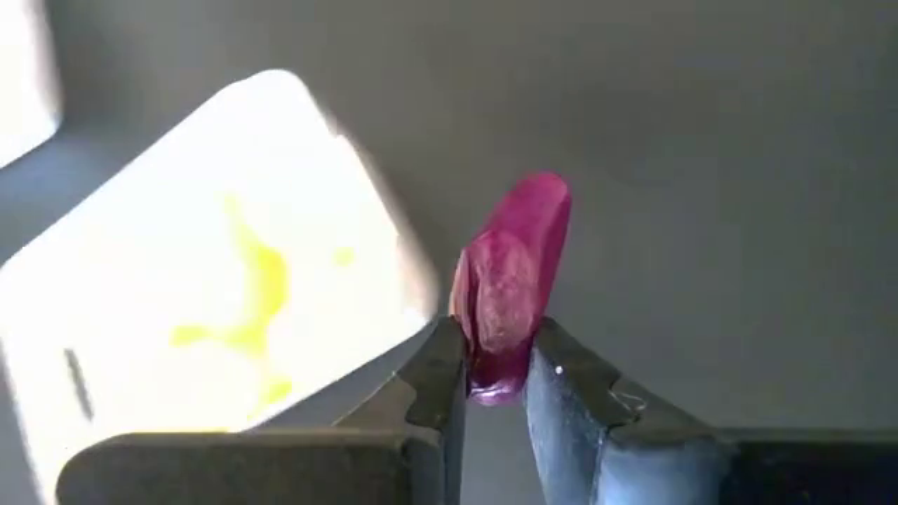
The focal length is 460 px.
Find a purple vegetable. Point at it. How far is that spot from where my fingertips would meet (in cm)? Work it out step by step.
Where the fingertips would meet: pixel (495, 336), depth ≈ 11.0 cm
Purple vegetable: pixel (507, 267), depth ≈ 9.5 cm
Forward = object depth − fingertip depth = 9.5 − 11.0 = -1.5 cm
Right of the fingertips ≈ 0.1 cm
Down from the fingertips ≈ -1.7 cm
Straight-line distance = √(forward² + right² + down²) = √((-1.5)² + 0.1² + (-1.7)²) = 2.3 cm
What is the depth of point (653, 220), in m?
0.22
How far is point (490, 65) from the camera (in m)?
0.25
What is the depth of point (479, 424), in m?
0.23
